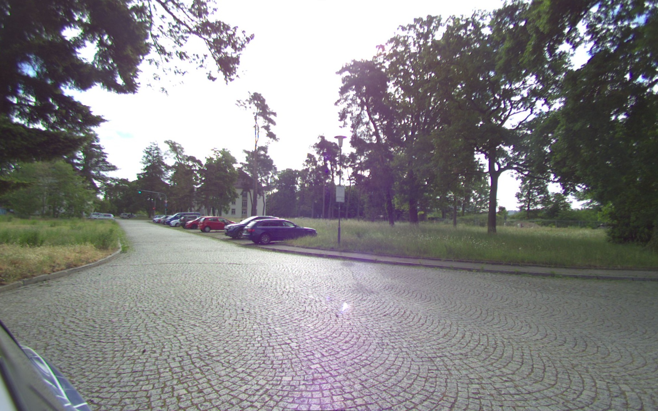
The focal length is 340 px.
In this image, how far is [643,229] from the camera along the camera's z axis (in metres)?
20.0

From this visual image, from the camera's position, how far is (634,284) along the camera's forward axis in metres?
9.10

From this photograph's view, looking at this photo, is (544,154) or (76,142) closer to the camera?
(76,142)

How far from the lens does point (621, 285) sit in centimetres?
891

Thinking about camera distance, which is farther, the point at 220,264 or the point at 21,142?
the point at 220,264

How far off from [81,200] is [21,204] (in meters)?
8.43

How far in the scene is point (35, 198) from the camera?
55073 mm

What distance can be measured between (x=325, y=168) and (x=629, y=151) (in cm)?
6602

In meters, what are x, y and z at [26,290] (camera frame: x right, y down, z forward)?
(-6.24, 1.76, 7.18)

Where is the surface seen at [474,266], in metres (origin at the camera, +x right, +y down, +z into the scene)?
(5.19, 2.10, 11.81)

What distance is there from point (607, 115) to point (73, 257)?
712 inches

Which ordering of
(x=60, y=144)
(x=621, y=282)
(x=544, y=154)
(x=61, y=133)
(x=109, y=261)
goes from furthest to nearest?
(x=544, y=154), (x=109, y=261), (x=61, y=133), (x=621, y=282), (x=60, y=144)

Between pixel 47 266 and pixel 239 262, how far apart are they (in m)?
5.01

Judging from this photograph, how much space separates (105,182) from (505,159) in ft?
275

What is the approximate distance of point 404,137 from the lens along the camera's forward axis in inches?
1668

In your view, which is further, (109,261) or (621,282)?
(109,261)

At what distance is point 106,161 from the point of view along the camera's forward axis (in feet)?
262

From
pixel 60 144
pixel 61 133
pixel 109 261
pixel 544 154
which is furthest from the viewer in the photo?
pixel 544 154

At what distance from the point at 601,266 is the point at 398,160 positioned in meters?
32.8

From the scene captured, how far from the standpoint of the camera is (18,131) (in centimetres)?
791

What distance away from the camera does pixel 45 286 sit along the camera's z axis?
765 cm

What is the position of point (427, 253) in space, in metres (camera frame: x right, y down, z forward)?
(4.20, 1.95, 13.88)

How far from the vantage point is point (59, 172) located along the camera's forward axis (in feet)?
237
